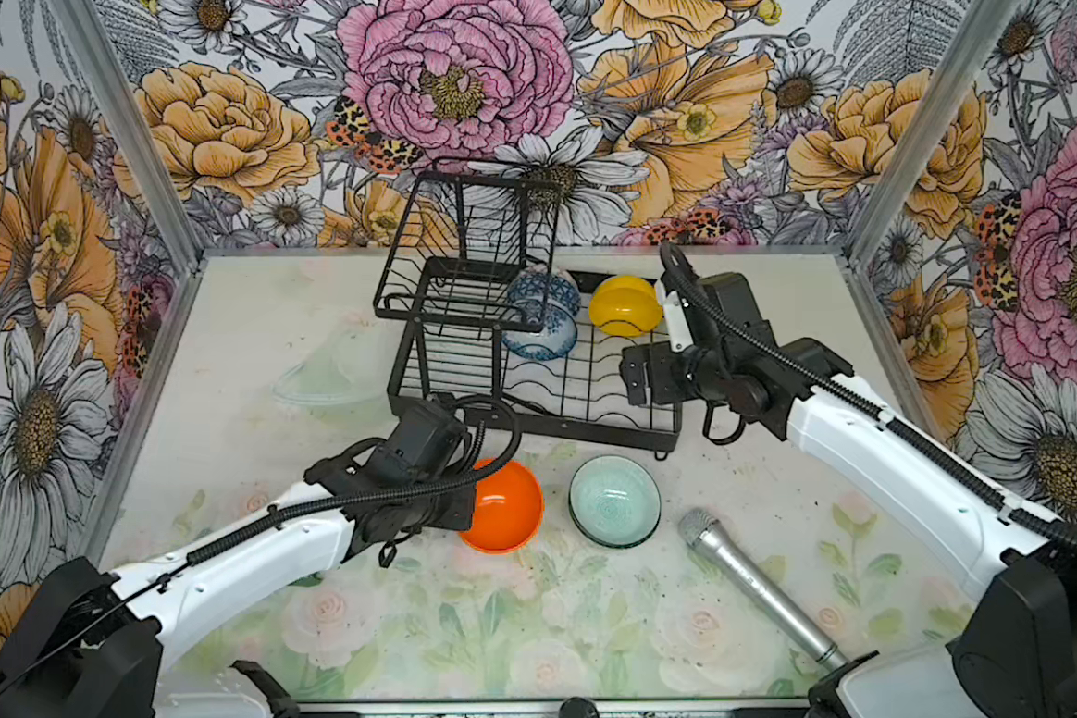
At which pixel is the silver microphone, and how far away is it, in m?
(700, 526), 0.879 m
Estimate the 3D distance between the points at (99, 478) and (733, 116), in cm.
107.9
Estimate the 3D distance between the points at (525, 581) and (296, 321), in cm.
55.4
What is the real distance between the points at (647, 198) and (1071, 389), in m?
0.63
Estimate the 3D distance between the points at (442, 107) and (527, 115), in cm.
13.0
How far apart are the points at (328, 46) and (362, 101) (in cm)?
9.5
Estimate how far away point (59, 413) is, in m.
0.91
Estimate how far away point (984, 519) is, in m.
0.46
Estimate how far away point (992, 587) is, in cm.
43.1
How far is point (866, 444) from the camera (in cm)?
52.2
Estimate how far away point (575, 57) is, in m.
1.00
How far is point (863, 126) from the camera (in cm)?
109.5
